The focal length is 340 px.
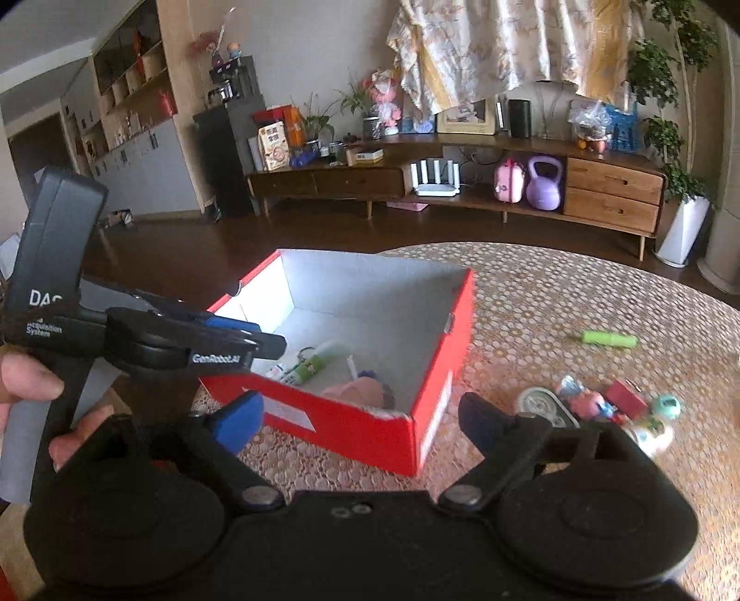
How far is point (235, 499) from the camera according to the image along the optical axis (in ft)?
0.180

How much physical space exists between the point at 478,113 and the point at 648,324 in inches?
64.17

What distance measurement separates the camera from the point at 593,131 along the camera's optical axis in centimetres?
117.2

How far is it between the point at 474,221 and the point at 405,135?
0.630m

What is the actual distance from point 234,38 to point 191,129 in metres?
0.854

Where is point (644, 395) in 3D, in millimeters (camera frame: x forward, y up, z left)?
(303, -95, -336)

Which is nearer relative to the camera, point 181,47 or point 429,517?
point 429,517

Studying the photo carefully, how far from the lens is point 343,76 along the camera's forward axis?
1784 millimetres

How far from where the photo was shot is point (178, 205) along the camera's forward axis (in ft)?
9.169

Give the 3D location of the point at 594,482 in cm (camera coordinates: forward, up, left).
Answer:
(5.1, -3.3, -4.6)

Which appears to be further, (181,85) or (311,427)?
(181,85)

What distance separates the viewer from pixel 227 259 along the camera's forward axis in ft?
6.441

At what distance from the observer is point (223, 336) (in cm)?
17.7

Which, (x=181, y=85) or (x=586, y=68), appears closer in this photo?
(x=586, y=68)

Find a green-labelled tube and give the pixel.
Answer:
(311, 365)

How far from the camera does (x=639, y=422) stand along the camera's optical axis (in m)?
0.279

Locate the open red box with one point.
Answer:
(429, 416)

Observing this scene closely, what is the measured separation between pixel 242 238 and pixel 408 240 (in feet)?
3.660

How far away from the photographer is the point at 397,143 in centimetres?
167.8
